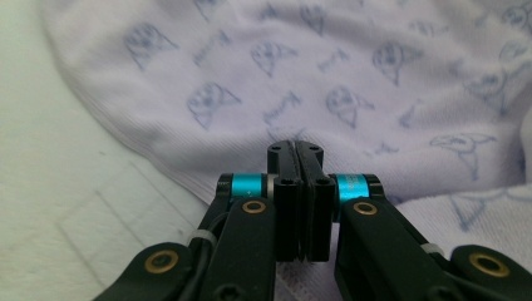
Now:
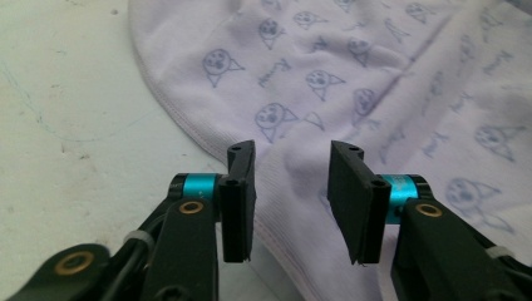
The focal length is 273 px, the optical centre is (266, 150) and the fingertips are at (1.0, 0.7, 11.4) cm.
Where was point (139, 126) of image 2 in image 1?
[48, 122]
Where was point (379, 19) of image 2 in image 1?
out of view
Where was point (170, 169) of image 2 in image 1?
[84, 172]
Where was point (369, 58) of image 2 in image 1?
[325, 25]
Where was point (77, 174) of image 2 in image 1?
out of view
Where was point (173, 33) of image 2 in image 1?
[92, 9]
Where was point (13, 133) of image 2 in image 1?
out of view
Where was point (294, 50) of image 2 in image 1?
[236, 21]
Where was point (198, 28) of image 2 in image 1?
[124, 3]
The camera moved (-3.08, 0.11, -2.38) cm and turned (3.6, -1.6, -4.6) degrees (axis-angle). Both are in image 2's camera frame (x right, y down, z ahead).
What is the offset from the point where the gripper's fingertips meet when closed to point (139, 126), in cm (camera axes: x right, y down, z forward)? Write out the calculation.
In image 1: (48, 122)
Lens distortion: small
With the camera's turn undone = (48, 122) rotated by (-3.6, 1.6, 4.6) degrees = (64, 123)
Parallax in x = 64 - 139 = -75 px
Pixels from centre = 64 - 266 = -202 px
Depth = (focal length * move right - pixels from centre * move ahead) / parallax = (273 * (-3.08) - (-202) * (-2.38)) / (-75) = (-840.84 - 480.76) / (-75) = -1321.6 / (-75) = 17.6 cm
Right of the camera = (x - centre x) * depth / focal length = (139 - 266) * 17.6 / 273 = -8.2 cm
Down from the camera = (y - centre y) * depth / focal length = (126 - 150) * 17.6 / 273 = -1.5 cm
From the fingertips = (right, down, depth) - fingertips = (-8.2, -1.5, 17.6) - (1.0, 0.7, 11.4) = (-9.2, -2.2, 6.2) cm
Is that point where the fingertips would close? no
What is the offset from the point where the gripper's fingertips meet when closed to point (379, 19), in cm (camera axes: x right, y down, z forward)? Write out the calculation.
In image 1: out of view, so can't triangulate
Estimated depth: about 25.0 cm
Right of the camera: about 10.5 cm
Down from the camera: about -12.1 cm
From the fingertips = (right, down, depth) - fingertips = (10.5, -12.1, 25.0) - (1.0, 0.7, 11.4) = (9.5, -12.8, 13.6) cm
Is that point where the fingertips would close? no
